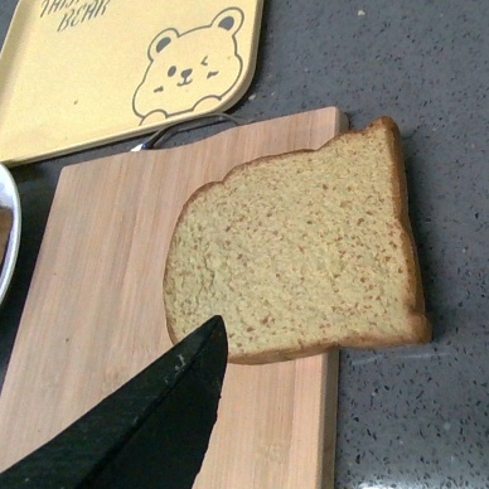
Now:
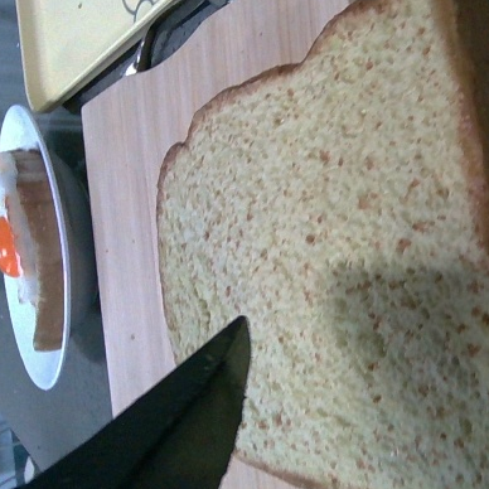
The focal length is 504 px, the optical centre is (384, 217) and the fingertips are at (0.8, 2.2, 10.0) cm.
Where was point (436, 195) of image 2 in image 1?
[378, 201]
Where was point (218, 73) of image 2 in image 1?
[235, 156]
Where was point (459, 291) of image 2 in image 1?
[384, 236]
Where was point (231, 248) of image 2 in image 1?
[248, 233]
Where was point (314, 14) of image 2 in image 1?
[312, 136]
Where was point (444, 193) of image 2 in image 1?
[382, 200]
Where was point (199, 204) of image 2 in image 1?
[225, 213]
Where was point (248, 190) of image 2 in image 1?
[271, 202]
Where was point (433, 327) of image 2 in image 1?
[371, 252]
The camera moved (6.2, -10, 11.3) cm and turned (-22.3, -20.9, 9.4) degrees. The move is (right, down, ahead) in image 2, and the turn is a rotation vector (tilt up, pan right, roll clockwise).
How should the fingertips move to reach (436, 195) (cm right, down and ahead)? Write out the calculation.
Match in image 1: (378, 201)
Lens distortion: small
Without the rotation = (378, 201) rotated by (22.3, 20.9, -9.4) degrees = (559, -34)
Shift in y = -34 - 195 = -229 px
Pixels from centre = -34 - 217 = -251 px
Depth = (focal length · move down - pixels from centre · move ahead) / shift = (504 · (-10) - (-251) · 11.3) / (-229) = (-5040 - (-2836.3)) / (-229) = -2203.7 / (-229) = 9.6 cm
Right of the camera = (x - centre x) · depth / focal length = (436 - 384) · 9.6 / 504 = 1.0 cm
Down from the camera = (y - centre y) · depth / focal length = (195 - 217) · 9.6 / 504 = -0.4 cm
From the fingertips = (right, down, depth) - fingertips = (1.0, -0.4, 9.6) - (0.8, 2.2, 10.0) = (0.2, -2.6, -0.4) cm
Between the fingers? no
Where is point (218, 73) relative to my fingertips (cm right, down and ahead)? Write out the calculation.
Match in image 1: (235, 156)
Lens distortion: small
Without the rotation = (235, 156) rotated by (22.3, 20.9, -9.4) degrees = (392, -44)
Shift in x = 392 - 218 = 174 px
Pixels from centre = 392 - 384 = 8 px
Depth = (focal length · move right - pixels from centre · move ahead) / shift = (504 · 6.2 - 8 · 11.3) / 174 = (3124.8 - 90.4) / 174 = 3034.4 / 174 = 17.4 cm
Right of the camera = (x - centre x) · depth / focal length = (218 - 384) · 17.4 / 504 = -5.7 cm
Down from the camera = (y - centre y) · depth / focal length = (73 - 217) · 17.4 / 504 = -5.0 cm
From the fingertips = (right, down, depth) - fingertips = (-5.7, -5.0, 17.4) - (0.8, 2.2, 10.0) = (-6.5, -7.2, 7.4) cm
Between the fingers? no
